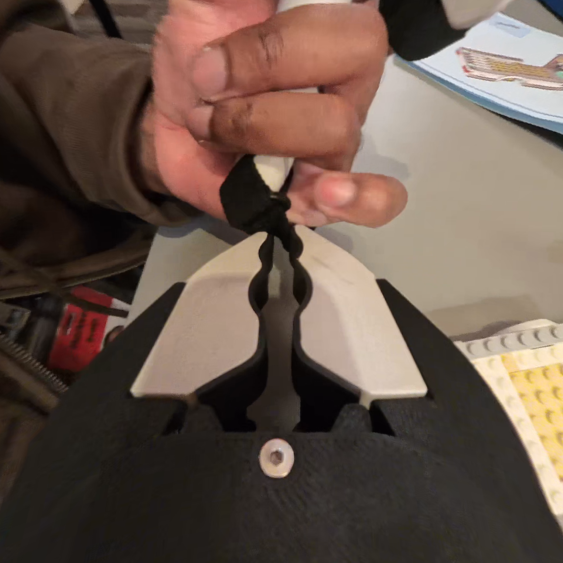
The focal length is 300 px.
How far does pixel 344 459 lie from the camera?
53mm

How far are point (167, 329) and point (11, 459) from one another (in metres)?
0.145

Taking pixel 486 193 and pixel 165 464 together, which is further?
pixel 486 193

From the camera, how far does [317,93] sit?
95 mm

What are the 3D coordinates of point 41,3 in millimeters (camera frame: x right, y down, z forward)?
(-175, -203, 198)

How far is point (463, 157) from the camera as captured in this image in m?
0.211

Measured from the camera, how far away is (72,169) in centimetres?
18.2

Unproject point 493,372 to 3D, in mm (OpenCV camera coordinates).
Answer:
(95, 40, 138)

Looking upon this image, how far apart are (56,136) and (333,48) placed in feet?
0.590

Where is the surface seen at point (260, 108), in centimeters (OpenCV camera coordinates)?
(-0.7, -5.7, 9.2)

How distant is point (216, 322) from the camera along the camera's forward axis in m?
0.082

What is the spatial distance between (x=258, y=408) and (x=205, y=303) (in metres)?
0.091

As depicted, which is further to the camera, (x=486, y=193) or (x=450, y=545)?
(x=486, y=193)

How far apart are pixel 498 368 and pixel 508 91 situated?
22.7 cm

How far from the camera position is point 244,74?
87mm

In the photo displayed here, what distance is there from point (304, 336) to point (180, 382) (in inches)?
1.22

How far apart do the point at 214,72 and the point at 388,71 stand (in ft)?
0.767

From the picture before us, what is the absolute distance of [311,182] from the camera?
0.404 feet

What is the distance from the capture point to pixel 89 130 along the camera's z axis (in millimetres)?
165

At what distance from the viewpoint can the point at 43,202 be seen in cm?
18.3
